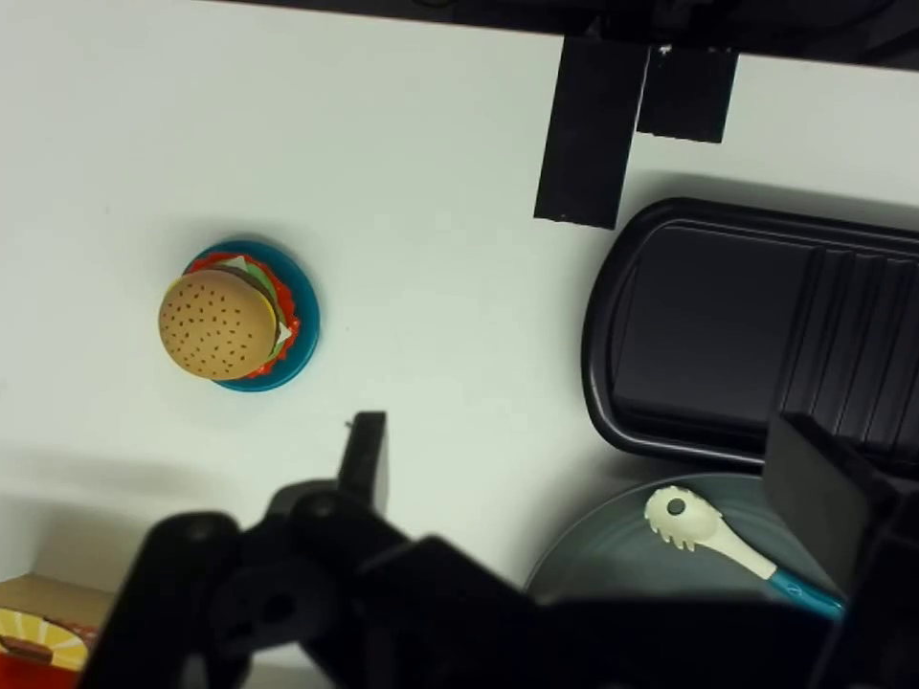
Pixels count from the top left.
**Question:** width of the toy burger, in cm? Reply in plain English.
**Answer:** It measures about 9.5 centimeters.

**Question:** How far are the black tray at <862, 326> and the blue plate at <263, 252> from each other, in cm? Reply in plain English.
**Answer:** Close to 37.2 centimeters.

